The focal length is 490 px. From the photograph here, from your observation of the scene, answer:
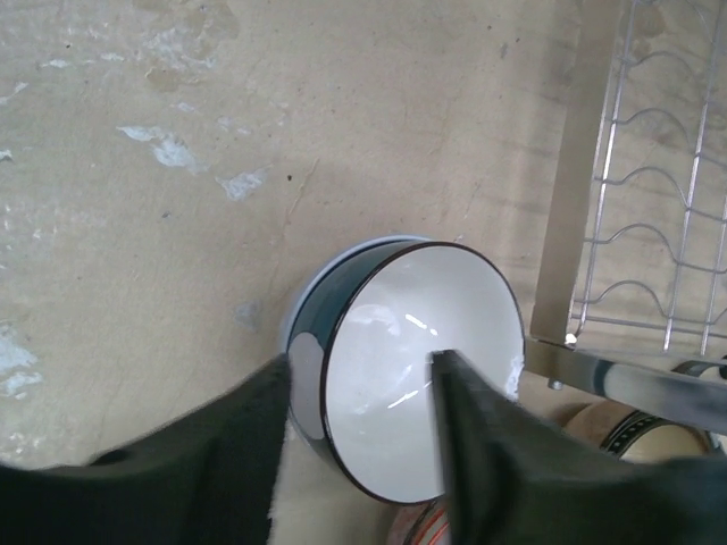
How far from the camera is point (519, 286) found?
13.11 inches

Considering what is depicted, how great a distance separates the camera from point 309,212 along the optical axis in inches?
10.94

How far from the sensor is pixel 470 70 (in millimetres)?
308

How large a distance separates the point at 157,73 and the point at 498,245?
0.222m

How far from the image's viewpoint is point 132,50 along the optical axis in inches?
9.54

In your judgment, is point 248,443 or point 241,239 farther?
point 241,239

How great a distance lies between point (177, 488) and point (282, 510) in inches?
9.03

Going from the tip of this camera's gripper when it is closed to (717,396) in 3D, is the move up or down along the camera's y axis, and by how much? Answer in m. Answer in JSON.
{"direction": "down", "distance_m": 0.024}

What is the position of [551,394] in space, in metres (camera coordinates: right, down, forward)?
(0.136, 0.088, 0.342)

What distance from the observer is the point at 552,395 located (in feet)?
1.123

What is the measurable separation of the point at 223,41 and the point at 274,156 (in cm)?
6.2

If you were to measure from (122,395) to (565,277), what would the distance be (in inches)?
9.55

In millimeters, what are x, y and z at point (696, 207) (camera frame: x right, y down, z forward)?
(282, -55, 392)

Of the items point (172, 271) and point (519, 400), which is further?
point (519, 400)

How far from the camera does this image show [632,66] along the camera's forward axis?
0.356m

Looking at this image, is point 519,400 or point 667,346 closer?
point 519,400

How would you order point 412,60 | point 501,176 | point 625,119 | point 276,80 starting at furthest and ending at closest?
point 625,119, point 501,176, point 412,60, point 276,80

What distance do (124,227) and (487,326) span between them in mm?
182

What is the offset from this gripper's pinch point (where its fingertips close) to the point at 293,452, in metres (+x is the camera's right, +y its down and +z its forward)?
(-0.042, 0.078, 0.135)

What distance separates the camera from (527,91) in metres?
0.324

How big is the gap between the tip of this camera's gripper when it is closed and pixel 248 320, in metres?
0.138

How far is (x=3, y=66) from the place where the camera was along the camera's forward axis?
8.89 inches

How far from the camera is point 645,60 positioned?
14.18 inches

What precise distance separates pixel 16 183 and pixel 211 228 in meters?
0.086

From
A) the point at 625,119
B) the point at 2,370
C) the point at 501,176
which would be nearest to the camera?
the point at 2,370

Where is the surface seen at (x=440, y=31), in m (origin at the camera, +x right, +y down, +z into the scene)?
(0.048, -0.149, 0.298)

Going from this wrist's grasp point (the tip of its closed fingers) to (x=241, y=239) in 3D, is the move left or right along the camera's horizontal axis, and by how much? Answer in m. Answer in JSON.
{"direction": "left", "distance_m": 0.067}
